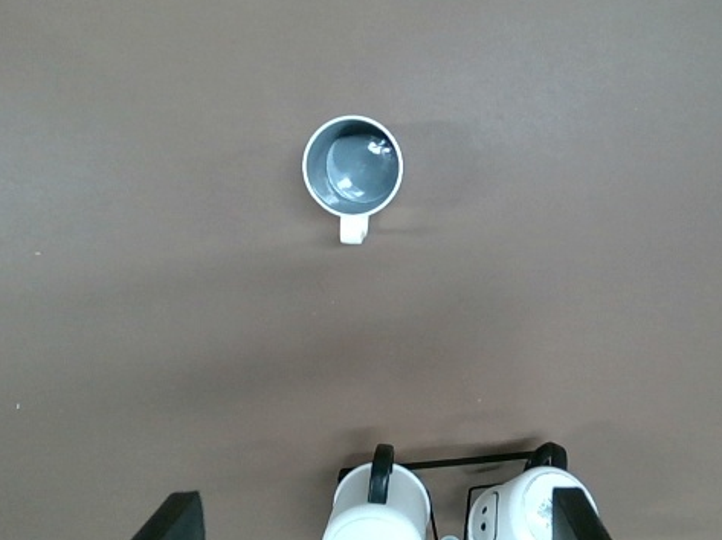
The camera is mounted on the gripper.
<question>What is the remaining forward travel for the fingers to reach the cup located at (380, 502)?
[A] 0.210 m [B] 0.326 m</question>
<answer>[B] 0.326 m</answer>
